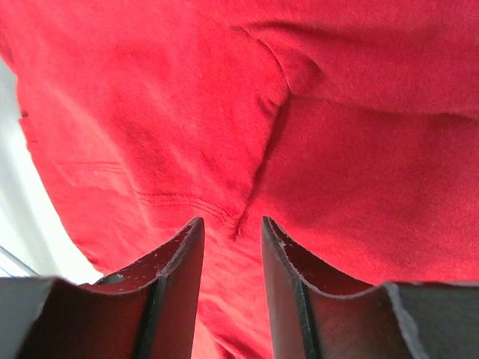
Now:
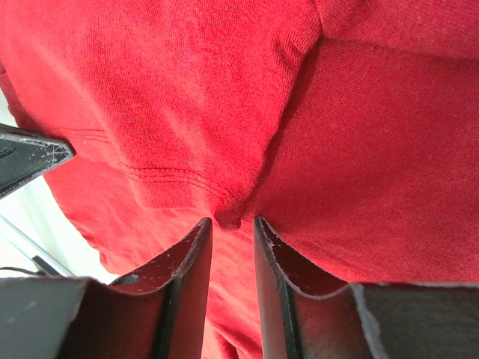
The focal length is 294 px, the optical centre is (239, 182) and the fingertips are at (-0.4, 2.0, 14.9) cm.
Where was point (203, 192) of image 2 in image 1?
[203, 213]
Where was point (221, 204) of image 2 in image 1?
[219, 222]
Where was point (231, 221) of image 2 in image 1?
[228, 236]
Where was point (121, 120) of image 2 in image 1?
[134, 155]
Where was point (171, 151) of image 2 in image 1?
[176, 179]
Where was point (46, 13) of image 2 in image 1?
[72, 72]
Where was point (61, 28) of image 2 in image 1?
[86, 84]
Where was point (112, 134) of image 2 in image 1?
[127, 166]
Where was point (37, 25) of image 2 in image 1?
[64, 80]
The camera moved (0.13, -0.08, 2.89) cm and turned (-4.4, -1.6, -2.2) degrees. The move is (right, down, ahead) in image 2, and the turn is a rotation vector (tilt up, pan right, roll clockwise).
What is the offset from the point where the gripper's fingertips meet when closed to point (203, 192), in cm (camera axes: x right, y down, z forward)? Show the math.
Same point in image 1: (203, 213)
Lens distortion: small
Corrected for the turn = (203, 213) rotated by (4.4, 1.6, 2.2) degrees = (211, 189)
Disparity in x = 211 - 203 = 8 px, too small to triangulate
Depth ≈ 14.7 cm
Right of the camera = (x - centre x) · depth / focal length = (203 - 239) · 14.7 / 294 = -1.8 cm
Down from the camera = (y - centre y) · depth / focal length = (192 - 182) · 14.7 / 294 = 0.5 cm
From the fingertips = (right, down, depth) - fingertips = (-1.8, 0.5, 14.7) - (-0.4, 2.0, 14.9) = (-1.4, -1.5, -0.2) cm
Is that point where the fingertips would close? maybe
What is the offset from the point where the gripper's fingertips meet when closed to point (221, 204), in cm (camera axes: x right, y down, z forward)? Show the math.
Same point in image 1: (219, 222)
Lens distortion: small
Corrected for the turn = (219, 222) rotated by (4.4, 1.6, 2.2) degrees = (226, 199)
Disparity in x = 226 - 221 = 5 px, too small to triangulate
Depth ≈ 14.4 cm
Right of the camera = (x - centre x) · depth / focal length = (221 - 239) · 14.4 / 294 = -0.9 cm
Down from the camera = (y - centre y) · depth / focal length = (204 - 182) · 14.4 / 294 = 1.1 cm
From the fingertips = (right, down, depth) - fingertips = (-0.9, 1.1, 14.4) - (-0.4, 2.0, 14.9) = (-0.5, -0.9, -0.5) cm
Is that point where the fingertips would close? yes
